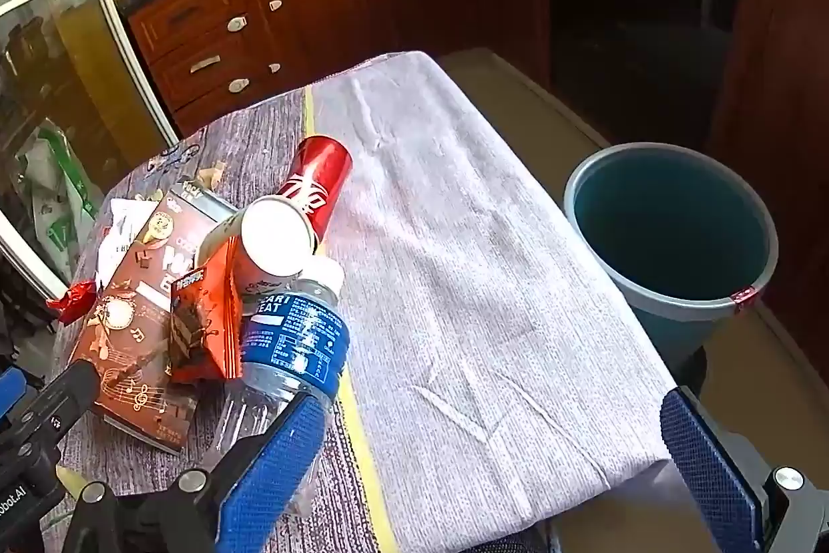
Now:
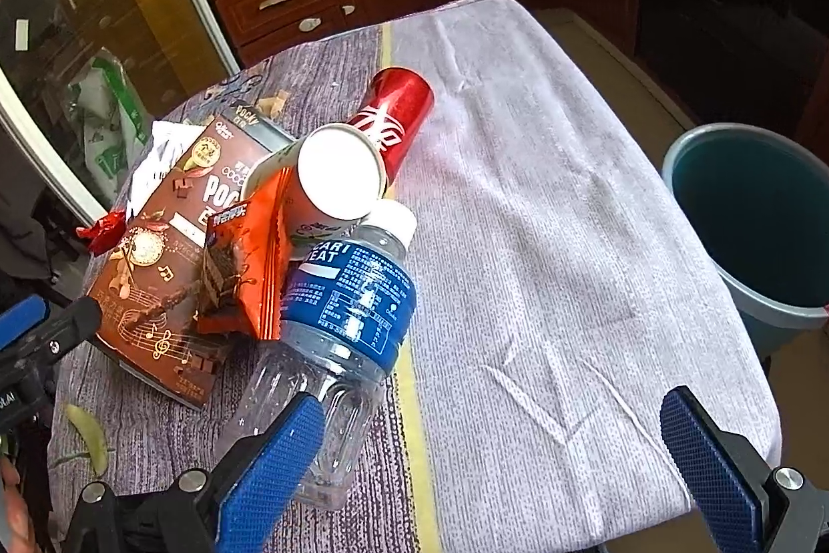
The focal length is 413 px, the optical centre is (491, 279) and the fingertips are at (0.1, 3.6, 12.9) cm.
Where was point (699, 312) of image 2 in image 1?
[594, 318]
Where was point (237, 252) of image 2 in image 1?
[200, 310]
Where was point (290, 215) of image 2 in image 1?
[239, 276]
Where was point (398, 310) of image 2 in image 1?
[334, 346]
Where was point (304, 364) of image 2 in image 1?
[264, 396]
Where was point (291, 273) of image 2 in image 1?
[244, 325]
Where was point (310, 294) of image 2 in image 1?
[262, 339]
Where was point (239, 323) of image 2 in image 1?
[206, 370]
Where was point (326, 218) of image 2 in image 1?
[268, 276]
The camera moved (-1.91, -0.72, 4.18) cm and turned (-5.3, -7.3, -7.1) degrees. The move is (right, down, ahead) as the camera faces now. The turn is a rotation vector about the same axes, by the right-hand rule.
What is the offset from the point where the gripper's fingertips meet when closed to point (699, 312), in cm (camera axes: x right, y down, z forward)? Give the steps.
In image 1: (594, 318)
Lens distortion: too large to triangulate
Depth by eye ≈ 20.9 cm
Right of the camera ≈ 11.6 cm
Down from the camera ≈ 1.8 cm
From the fingertips = (right, down, depth) - fingertips = (11.6, 1.8, 20.9) - (0.1, 3.6, 12.9) = (11.5, -1.8, 8.0) cm
If I closed now, would that point be between the fingertips? no
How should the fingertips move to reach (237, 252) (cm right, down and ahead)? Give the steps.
In image 1: (200, 310)
Lens distortion: too large to triangulate
Depth by eye ≈ 16.0 cm
Right of the camera ≈ -11.4 cm
Down from the camera ≈ -1.2 cm
From the fingertips = (right, down, depth) - fingertips = (-11.4, -1.2, 16.0) - (0.1, 3.6, 12.9) = (-11.5, -4.8, 3.1) cm
If I closed now, would that point be between the fingertips? no
